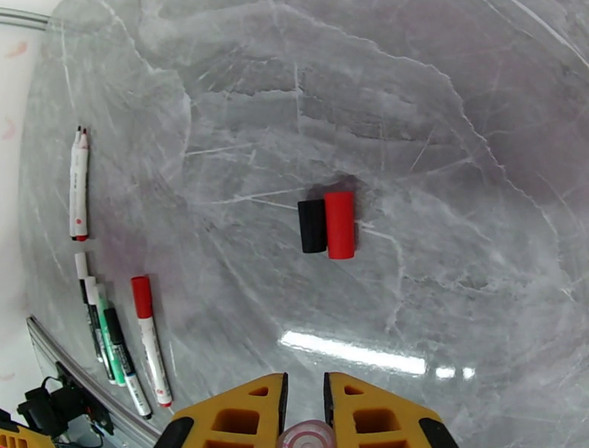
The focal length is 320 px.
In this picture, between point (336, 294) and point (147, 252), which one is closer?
point (336, 294)

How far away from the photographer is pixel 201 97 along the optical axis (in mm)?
228

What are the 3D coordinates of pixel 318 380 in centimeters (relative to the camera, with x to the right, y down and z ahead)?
(1.7, 11.3, 21.1)

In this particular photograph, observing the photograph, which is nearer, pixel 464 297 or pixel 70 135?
pixel 464 297

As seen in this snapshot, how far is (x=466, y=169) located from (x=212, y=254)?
0.18 metres

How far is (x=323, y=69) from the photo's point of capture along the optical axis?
187 mm

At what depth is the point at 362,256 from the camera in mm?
190

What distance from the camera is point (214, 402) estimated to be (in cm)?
6.8

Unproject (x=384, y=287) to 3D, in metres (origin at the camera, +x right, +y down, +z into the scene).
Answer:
(0.054, 0.038, 0.186)

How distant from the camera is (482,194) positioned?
15.7 centimetres

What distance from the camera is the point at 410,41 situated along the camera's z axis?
16.2cm

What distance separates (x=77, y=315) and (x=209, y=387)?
26.2 cm

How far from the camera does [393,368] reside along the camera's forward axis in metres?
0.19

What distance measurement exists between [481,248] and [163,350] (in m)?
0.29

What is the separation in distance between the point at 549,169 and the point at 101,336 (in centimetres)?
45.6

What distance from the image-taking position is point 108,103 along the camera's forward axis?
283mm

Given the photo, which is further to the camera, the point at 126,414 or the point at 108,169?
the point at 126,414

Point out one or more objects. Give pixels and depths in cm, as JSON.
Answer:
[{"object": "red-capped pen", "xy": [150, 338], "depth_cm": 26.7}, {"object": "pink cap", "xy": [308, 439], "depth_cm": 6.0}, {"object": "red cap", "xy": [340, 225], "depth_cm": 18.0}, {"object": "marble table", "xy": [461, 147], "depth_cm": 15.9}]
